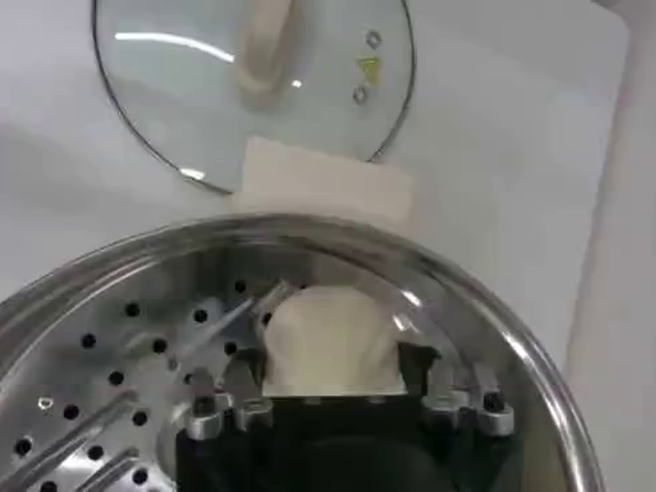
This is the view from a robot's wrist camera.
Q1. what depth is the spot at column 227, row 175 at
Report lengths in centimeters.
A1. 37.2 centimeters

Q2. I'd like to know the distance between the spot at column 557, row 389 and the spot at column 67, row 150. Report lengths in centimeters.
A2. 37.1 centimeters

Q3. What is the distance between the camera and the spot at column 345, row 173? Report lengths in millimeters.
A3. 189 millimeters

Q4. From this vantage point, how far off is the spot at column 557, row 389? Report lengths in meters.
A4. 0.185 meters

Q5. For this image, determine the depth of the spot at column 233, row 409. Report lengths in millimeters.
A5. 126 millimeters

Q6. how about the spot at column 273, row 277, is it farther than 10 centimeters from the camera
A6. yes

